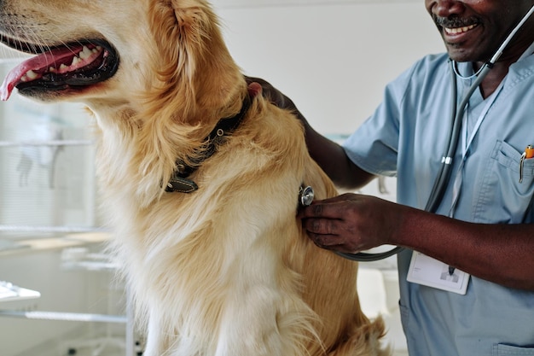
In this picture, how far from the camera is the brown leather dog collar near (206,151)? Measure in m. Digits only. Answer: 1.030
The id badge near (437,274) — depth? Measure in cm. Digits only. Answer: 110.6
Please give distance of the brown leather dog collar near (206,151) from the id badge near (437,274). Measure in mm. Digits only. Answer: 396
